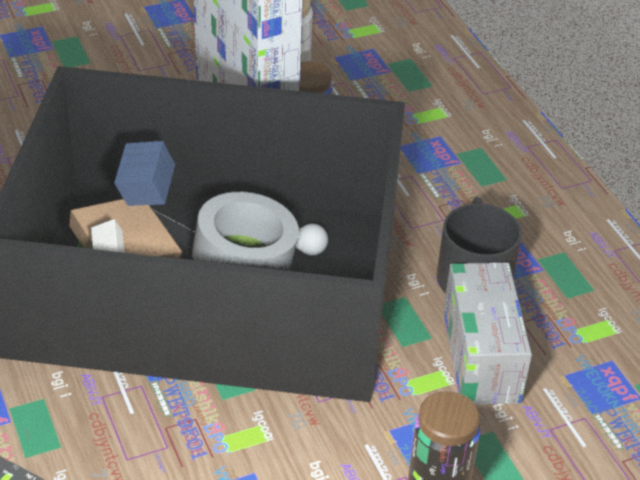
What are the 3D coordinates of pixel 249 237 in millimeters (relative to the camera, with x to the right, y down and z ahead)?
(-80, -3, 1528)

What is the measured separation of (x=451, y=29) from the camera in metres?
1.93

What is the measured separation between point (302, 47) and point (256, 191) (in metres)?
0.25

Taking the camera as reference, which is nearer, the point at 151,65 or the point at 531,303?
the point at 531,303

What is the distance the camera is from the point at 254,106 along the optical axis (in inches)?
60.55

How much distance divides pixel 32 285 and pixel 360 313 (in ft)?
1.09

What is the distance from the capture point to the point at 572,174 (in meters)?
1.70

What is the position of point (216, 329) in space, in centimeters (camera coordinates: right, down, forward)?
(-10.5, 9.1, 136.8)

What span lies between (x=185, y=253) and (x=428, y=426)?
1.424 feet

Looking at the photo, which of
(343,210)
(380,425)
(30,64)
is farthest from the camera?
(30,64)

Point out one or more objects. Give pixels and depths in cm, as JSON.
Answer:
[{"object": "jar", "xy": [445, 438], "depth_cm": 123.4}, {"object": "box", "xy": [486, 333], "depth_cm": 138.7}]

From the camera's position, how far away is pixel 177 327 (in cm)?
137.4

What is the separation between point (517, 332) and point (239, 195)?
0.34 metres

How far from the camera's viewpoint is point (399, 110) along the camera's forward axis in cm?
150.7

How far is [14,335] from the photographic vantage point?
1.41 metres

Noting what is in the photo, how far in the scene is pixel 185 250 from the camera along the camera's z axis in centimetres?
155.8

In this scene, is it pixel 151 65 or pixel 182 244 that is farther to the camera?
pixel 151 65

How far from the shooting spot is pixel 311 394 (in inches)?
55.84
